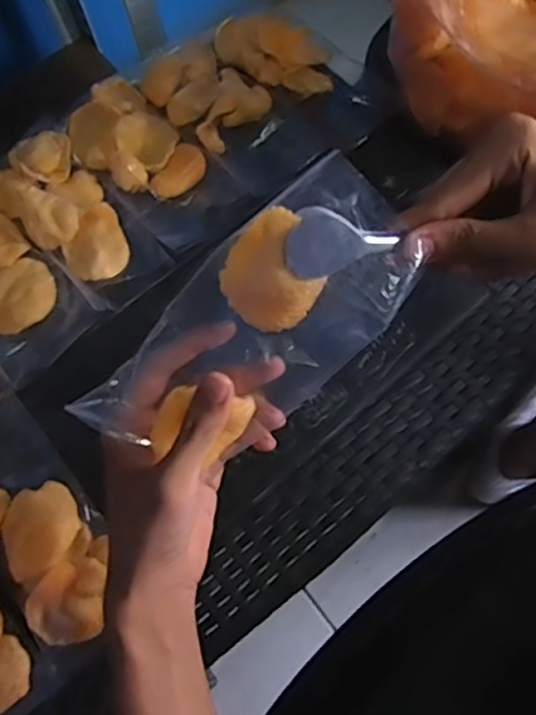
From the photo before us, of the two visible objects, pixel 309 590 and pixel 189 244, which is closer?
pixel 189 244

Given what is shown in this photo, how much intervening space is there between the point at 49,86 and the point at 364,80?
0.607 metres

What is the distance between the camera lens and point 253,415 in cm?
35.3

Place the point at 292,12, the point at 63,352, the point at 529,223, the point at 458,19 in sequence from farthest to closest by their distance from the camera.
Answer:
1. the point at 292,12
2. the point at 63,352
3. the point at 458,19
4. the point at 529,223

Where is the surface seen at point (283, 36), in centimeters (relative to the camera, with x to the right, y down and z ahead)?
(1.4, -29.0, 59.7)

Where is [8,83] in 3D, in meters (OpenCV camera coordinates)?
(-0.386, -0.409, 1.000)

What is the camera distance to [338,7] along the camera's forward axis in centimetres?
123.2

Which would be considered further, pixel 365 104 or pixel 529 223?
pixel 365 104

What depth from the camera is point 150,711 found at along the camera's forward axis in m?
0.335

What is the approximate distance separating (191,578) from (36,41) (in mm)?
876

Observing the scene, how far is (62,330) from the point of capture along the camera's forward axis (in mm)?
543

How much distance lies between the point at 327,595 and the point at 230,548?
0.446 meters

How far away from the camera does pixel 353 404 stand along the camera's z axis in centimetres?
50.2

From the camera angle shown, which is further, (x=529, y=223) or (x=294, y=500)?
(x=294, y=500)

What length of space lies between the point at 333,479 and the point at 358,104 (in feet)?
1.100

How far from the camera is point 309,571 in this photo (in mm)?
471

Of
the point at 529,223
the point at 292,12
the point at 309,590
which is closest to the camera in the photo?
the point at 529,223

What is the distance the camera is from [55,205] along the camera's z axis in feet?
1.815

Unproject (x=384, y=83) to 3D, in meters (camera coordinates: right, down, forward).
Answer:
(0.103, -0.242, 0.581)

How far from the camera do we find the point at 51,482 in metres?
0.490

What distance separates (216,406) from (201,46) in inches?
16.57

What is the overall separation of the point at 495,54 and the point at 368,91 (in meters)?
0.152

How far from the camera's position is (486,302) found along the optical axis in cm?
52.0
